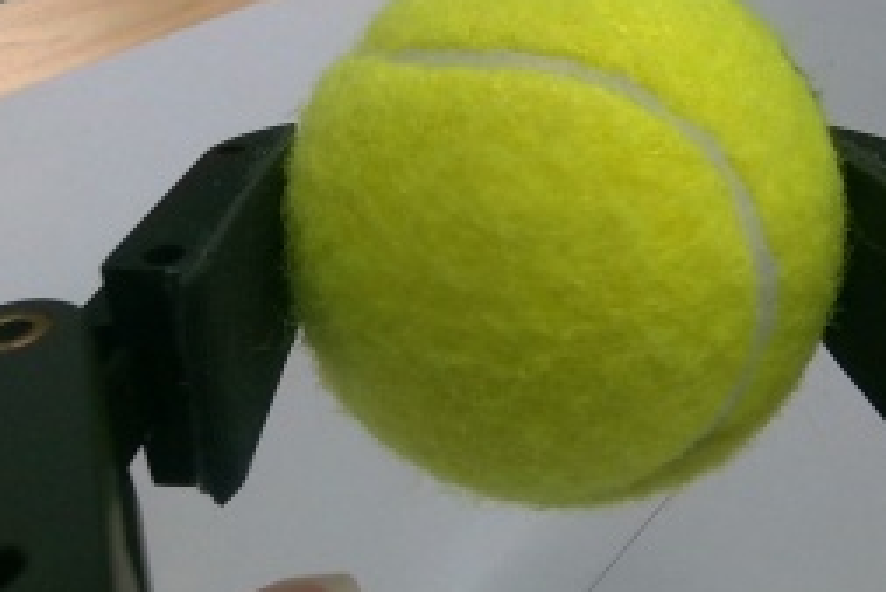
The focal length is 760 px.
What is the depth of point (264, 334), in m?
0.093
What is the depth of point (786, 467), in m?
0.252
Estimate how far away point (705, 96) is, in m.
0.080
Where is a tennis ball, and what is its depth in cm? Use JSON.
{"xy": [562, 211], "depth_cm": 7.7}
